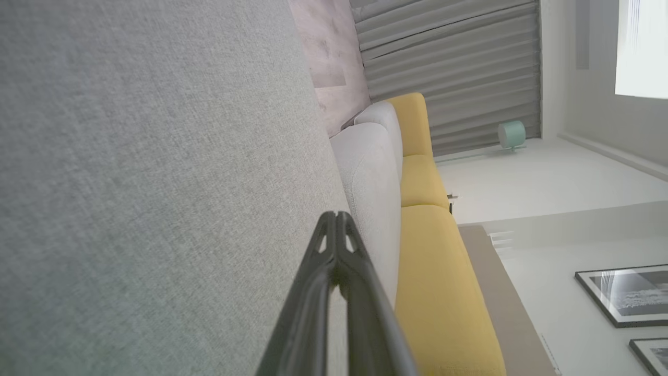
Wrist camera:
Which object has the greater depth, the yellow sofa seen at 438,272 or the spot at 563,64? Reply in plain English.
It's the spot at 563,64.
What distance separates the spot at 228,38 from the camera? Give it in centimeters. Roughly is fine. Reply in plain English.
That's 18 cm.
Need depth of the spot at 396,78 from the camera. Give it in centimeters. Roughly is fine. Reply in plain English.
Close to 327 cm.
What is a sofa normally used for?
It is normally used for sitting or lounging on.
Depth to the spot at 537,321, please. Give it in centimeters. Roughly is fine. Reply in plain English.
That's 135 cm.
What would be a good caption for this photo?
A dark gripper points along upholstered seating in a bright room seen at a tilted angle.
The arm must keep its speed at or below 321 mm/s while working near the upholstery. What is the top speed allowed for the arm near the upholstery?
The top speed allowed is 321 mm/s.
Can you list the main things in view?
Grey cushions, yellow sofa, grey pleated window covering, mint-green cylinder, framed pictures, dark gripper
